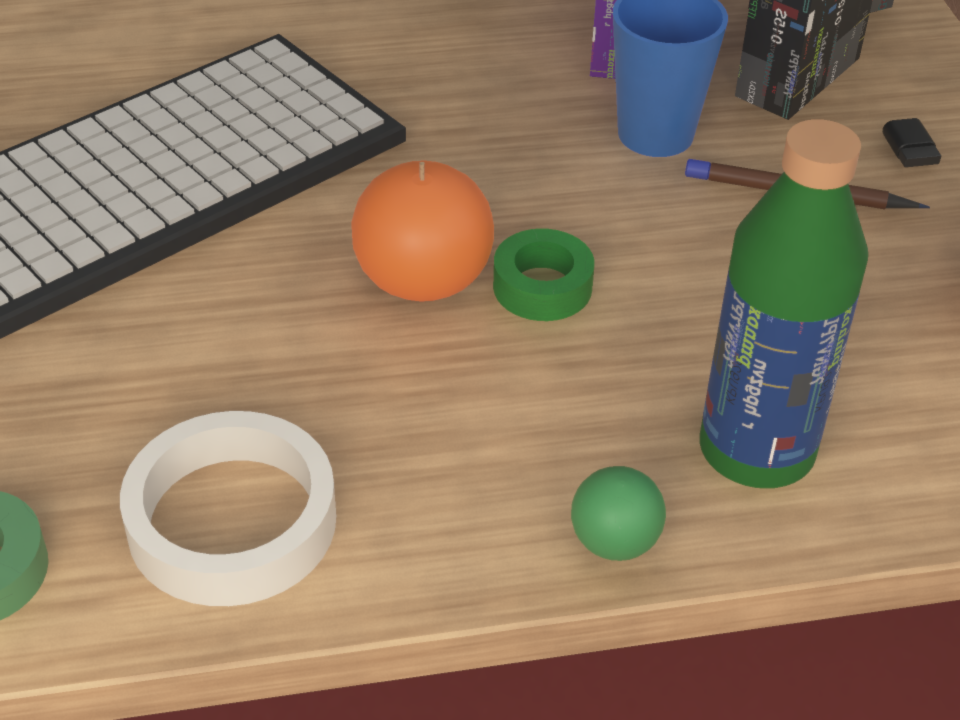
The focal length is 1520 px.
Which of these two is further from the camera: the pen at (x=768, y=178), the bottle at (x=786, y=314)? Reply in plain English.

That's the pen.

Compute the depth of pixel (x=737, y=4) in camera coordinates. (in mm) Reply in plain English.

1036 millimeters from the camera.

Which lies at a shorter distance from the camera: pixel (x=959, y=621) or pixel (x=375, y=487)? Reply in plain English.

Pixel (x=375, y=487) sits closer.

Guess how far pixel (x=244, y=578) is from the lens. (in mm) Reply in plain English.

Pixel (x=244, y=578) sits about 664 millimeters away.

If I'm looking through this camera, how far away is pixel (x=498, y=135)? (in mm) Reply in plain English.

Approximately 926 millimeters.

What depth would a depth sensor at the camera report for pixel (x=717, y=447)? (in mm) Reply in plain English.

The depth is 728 millimeters.

